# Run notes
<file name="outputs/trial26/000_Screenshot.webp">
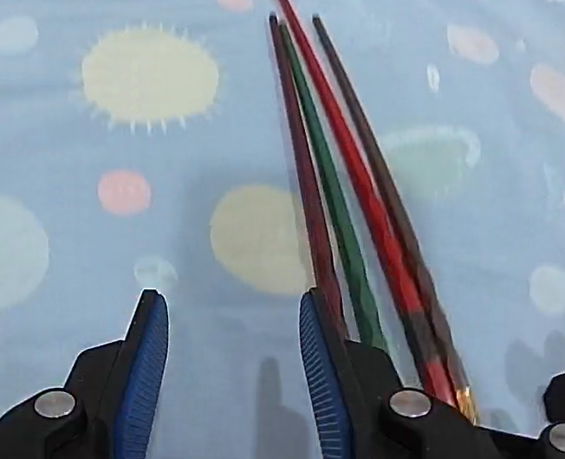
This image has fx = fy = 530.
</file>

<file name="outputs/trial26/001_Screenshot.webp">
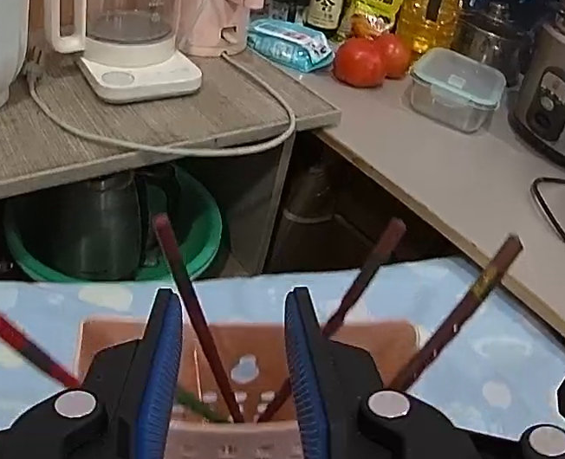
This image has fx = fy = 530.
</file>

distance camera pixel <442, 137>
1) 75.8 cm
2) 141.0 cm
1)

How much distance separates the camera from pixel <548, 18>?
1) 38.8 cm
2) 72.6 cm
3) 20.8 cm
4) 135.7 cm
2)

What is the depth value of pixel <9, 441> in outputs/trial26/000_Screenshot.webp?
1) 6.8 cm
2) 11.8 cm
1)

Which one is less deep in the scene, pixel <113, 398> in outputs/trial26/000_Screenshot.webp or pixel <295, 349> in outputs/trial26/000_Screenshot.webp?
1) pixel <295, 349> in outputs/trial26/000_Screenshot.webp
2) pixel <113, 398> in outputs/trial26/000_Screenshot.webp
2)

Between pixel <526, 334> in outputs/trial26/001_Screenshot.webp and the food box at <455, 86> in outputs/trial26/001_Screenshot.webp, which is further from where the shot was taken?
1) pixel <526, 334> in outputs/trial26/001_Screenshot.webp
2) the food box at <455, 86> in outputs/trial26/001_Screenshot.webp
2)

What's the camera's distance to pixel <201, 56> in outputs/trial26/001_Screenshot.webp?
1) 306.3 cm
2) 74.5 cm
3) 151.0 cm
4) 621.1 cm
2)

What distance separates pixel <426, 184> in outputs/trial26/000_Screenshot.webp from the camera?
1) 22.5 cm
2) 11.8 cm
1)

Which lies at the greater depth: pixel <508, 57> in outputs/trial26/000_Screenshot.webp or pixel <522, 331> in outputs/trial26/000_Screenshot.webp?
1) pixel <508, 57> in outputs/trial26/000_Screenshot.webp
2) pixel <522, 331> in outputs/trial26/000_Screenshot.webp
1)

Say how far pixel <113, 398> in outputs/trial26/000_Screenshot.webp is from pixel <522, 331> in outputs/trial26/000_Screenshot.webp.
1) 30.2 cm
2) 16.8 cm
2)

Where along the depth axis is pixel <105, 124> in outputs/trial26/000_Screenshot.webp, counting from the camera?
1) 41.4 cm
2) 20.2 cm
2)

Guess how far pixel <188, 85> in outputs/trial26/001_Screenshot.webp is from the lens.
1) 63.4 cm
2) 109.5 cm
1)

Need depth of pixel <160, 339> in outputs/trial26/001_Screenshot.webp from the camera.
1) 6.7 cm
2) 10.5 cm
2)

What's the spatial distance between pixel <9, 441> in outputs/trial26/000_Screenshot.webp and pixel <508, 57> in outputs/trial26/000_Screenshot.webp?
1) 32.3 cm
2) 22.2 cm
1)

